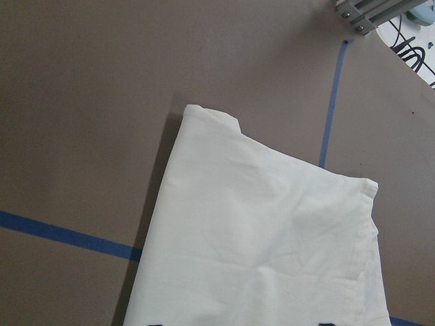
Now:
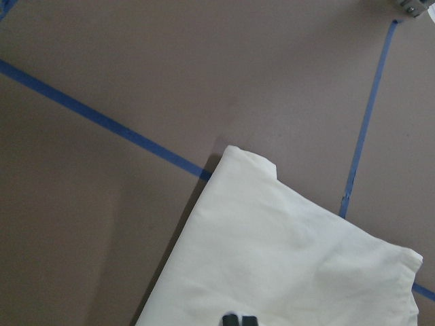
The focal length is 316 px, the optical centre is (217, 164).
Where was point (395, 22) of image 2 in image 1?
[346, 42]
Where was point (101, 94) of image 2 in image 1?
[9, 185]
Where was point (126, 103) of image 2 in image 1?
[46, 191]
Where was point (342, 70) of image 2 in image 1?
[297, 104]
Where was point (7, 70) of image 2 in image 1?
out of view
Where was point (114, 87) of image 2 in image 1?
[27, 172]
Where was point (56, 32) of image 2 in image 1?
out of view
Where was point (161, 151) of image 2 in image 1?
[99, 244]
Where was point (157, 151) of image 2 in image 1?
[94, 246]
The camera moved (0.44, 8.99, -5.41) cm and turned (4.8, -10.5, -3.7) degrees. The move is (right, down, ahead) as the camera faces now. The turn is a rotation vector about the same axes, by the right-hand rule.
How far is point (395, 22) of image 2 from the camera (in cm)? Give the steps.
Same point in image 1: (346, 42)
Lens distortion: small
Without the rotation = (346, 42) rotated by (-4.8, 10.5, 3.7) degrees = (422, 72)
Disparity in y = 72 - 22 = 50 px
Pixels from centre = 72 - 164 = -92 px
Depth = (focal length × move down - pixels from centre × move ahead) / disparity = (316 × 8.99 - (-92) × (-5.41)) / 50 = (2840.84 - 497.72) / 50 = 2343.12 / 50 = 46.9 cm
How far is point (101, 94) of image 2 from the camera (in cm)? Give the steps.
Same point in image 1: (9, 185)
Lens distortion: small
Without the rotation = (9, 185) rotated by (-4.8, 10.5, 3.7) degrees = (81, 198)
Disparity in y = 198 - 94 = 104 px
Pixels from centre = 198 - 164 = 34 px
Depth = (focal length × move down - pixels from centre × move ahead) / disparity = (316 × 8.99 - 34 × (-5.41)) / 104 = (2840.84 - (-183.94)) / 104 = 3024.78 / 104 = 29.1 cm
